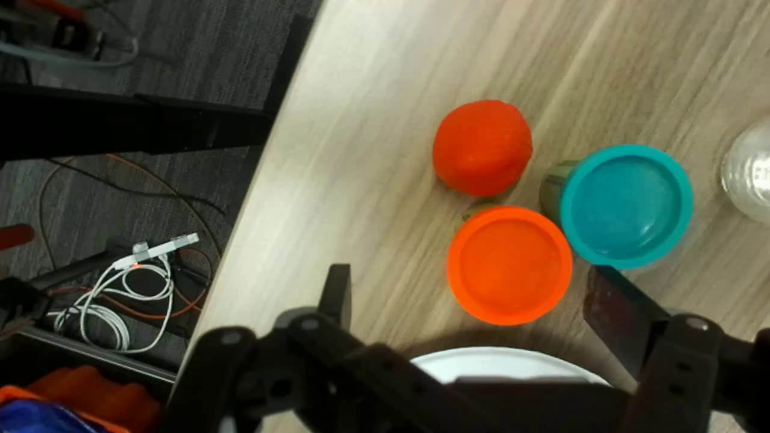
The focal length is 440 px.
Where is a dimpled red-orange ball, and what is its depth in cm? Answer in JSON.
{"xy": [482, 143], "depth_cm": 18.3}
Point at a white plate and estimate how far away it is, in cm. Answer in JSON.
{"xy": [520, 364], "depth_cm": 23.0}
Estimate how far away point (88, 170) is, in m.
1.359
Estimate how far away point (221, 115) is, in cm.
86.2
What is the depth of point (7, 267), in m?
1.429
